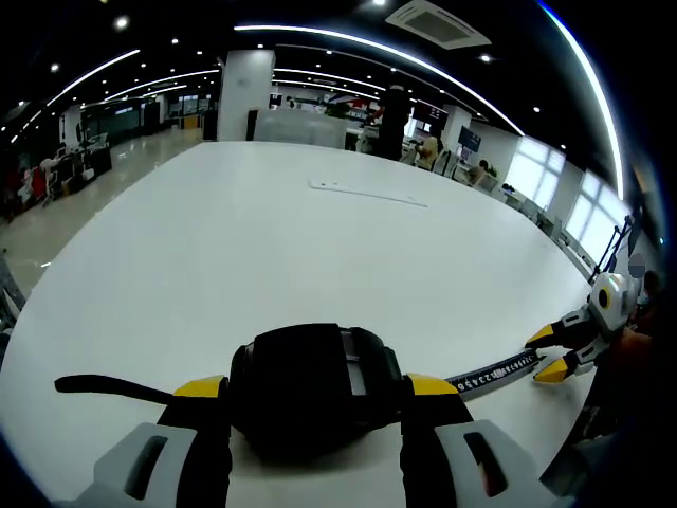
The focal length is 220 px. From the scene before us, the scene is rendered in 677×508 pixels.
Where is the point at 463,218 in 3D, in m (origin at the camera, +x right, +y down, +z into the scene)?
(0.377, -0.134, 0.522)

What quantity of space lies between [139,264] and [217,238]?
0.108 meters

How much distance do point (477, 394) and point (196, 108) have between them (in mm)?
6606

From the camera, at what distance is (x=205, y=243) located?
24.6cm

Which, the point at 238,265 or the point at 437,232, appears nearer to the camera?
the point at 238,265

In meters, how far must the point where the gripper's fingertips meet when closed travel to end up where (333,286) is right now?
0.123

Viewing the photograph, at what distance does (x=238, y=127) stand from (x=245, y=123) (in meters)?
0.203

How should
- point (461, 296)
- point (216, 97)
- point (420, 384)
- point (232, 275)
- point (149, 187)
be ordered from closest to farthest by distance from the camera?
point (420, 384), point (232, 275), point (461, 296), point (149, 187), point (216, 97)

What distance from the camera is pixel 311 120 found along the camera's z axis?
3.003 feet

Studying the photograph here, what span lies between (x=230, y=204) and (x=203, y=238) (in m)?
0.103

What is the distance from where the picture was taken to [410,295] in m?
0.241

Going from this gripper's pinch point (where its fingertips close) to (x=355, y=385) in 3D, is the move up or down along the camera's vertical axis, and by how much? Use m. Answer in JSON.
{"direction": "up", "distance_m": 0.018}

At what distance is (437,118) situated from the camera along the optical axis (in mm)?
2805

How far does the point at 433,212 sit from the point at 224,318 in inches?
19.59

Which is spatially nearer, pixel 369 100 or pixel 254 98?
pixel 254 98

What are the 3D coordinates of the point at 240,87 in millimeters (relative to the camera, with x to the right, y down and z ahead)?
(-2045, -4319, 3800)

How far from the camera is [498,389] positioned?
152 millimetres

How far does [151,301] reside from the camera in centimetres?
16.7

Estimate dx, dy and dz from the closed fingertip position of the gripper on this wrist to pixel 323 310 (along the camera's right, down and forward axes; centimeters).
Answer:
(-0.6, -1.9, 8.9)

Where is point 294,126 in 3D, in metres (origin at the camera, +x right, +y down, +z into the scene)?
(-0.150, -0.671, 0.912)

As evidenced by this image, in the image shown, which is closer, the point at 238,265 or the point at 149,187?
the point at 238,265

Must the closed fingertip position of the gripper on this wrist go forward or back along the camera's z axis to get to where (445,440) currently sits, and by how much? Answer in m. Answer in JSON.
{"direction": "back", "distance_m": 0.067}

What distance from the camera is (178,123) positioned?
3981 mm

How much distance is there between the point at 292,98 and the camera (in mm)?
4781

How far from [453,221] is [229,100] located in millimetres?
5832

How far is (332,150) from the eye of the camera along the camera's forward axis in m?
0.843

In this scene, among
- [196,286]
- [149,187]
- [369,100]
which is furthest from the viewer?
[369,100]
